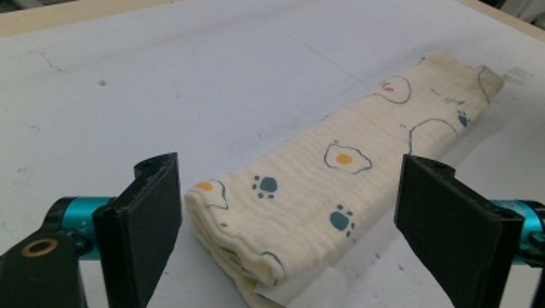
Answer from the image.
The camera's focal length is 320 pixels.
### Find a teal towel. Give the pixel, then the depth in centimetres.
The camera can't see the teal towel from here.

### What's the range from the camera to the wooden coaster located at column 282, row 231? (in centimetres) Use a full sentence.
I'd need a view that shows the wooden coaster, and this one doesn't.

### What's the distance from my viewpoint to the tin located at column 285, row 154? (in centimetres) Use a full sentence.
I can't find the tin in this picture.

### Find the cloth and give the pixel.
column 322, row 196

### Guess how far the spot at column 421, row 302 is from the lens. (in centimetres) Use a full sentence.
Along the camera's viewing axis, the spot at column 421, row 302 is 17.6 centimetres out.

